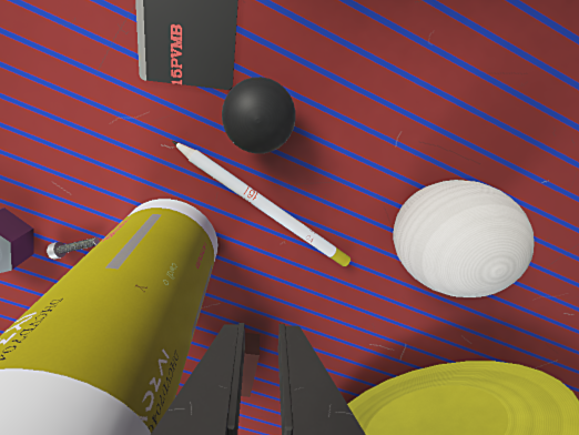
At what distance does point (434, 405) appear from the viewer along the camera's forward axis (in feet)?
0.957

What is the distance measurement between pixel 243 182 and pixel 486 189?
0.136 m

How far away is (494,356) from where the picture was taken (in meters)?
0.275

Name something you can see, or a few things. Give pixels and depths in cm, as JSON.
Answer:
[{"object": "card", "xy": [186, 8], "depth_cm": 14.3}, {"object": "plate", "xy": [471, 417], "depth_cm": 30.3}, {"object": "bottle", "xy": [82, 356], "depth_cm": 8.2}, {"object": "bolt", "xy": [62, 248], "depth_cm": 18.8}, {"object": "pen", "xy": [263, 203], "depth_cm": 18.6}, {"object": "ball", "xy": [258, 114], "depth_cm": 13.3}]

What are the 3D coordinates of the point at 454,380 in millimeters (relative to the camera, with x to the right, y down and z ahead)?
(140, 139, 271)

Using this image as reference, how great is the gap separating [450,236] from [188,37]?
17.3 cm

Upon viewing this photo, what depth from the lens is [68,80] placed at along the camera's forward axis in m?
0.152

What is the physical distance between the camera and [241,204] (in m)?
0.194

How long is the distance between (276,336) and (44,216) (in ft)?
0.649

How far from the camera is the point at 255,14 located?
14.8cm

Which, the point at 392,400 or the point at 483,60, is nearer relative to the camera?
the point at 483,60

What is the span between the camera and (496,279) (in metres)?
0.151

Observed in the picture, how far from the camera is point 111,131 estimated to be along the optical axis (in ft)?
0.544

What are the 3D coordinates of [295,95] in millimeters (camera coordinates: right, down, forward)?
(3, -73, 168)

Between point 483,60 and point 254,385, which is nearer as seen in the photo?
point 483,60

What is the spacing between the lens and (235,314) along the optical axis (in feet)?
0.768

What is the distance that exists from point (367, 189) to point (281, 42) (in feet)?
0.345
